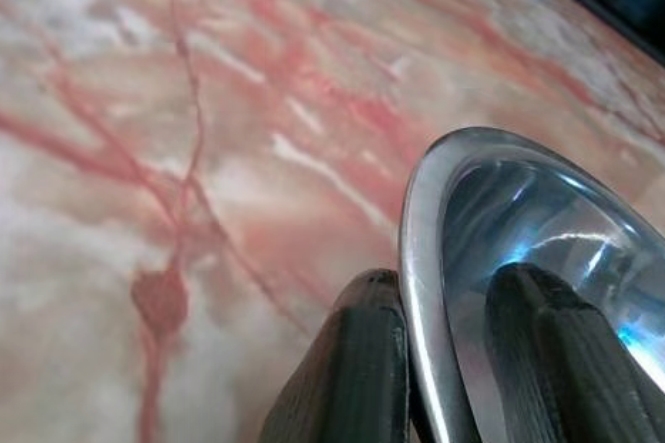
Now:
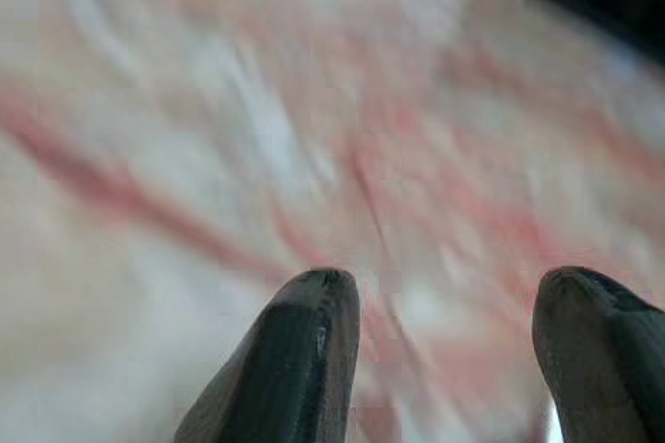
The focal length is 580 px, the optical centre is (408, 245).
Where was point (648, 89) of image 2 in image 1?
[539, 3]
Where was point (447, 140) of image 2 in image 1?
[299, 23]
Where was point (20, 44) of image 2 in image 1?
out of view
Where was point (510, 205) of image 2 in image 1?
[364, 93]
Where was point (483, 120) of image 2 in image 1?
[346, 8]
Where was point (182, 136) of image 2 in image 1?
out of view
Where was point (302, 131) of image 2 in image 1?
out of view
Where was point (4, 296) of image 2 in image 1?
out of view
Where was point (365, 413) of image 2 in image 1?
[143, 289]
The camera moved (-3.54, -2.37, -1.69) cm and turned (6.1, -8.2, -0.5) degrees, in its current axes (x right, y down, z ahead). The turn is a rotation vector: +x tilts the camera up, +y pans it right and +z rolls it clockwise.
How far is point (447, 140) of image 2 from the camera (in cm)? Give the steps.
In image 1: (299, 23)
Lens distortion: small
With the camera's turn undone = (299, 23) rotated by (-6.1, 8.2, 0.5) degrees = (387, 94)
Parallax in x = 387 - 447 = -60 px
Pixels from centre = 387 - 408 = -21 px
Depth = (focal length * move right - pixels from centre * move ahead) / parallax = (580 * (-3.54) - (-21) * (-1.69)) / (-60) = (-2053.2 - 35.49) / (-60) = -2088.69 / (-60) = 34.8 cm
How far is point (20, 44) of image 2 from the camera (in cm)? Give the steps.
In image 1: out of view, so can't triangulate
Estimated depth: about 24.3 cm
